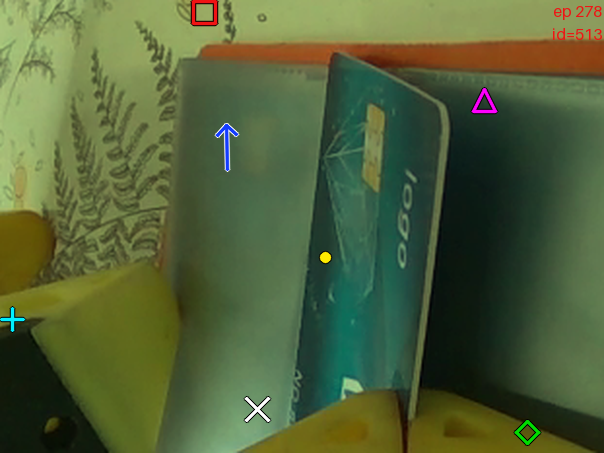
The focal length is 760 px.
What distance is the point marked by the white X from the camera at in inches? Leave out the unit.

6

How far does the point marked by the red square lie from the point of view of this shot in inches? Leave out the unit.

7

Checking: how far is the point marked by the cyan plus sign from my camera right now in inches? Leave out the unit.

5

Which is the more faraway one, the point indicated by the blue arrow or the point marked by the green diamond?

point indicated by the blue arrow

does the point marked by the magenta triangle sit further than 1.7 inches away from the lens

Yes.

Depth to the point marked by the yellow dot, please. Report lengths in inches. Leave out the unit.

5

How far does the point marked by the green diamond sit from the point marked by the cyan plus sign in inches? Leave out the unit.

4

